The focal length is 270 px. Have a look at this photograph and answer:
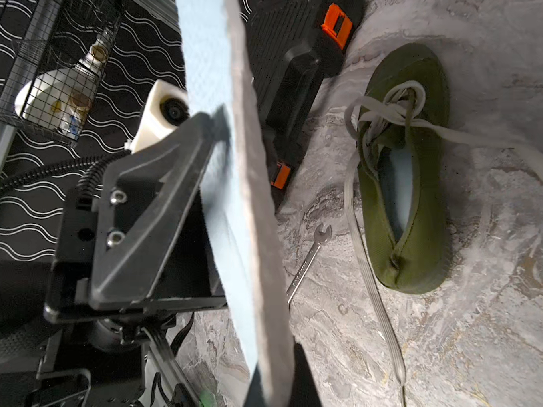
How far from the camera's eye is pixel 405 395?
0.245 m

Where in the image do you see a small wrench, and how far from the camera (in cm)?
(309, 259), 37.4 cm

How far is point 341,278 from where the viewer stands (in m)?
0.330

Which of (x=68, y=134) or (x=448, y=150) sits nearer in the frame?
(x=448, y=150)

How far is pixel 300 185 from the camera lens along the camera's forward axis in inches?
17.02

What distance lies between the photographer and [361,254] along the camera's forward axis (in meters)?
0.318

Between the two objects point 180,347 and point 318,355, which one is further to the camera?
point 180,347

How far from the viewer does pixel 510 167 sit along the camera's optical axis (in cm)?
22.9

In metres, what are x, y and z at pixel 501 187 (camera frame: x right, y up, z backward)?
(0.207, 0.013, -0.230)

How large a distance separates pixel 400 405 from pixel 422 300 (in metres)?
0.094

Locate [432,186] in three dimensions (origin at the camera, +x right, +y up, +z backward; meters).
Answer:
(0.140, 0.014, -0.227)

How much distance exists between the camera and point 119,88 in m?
0.623

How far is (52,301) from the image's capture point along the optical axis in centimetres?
13.8

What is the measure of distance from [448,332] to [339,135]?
0.871 ft

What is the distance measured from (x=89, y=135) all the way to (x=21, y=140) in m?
0.115

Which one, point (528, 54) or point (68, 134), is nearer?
point (528, 54)

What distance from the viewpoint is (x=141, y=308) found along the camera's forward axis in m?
0.148

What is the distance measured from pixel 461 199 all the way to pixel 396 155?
0.075 metres
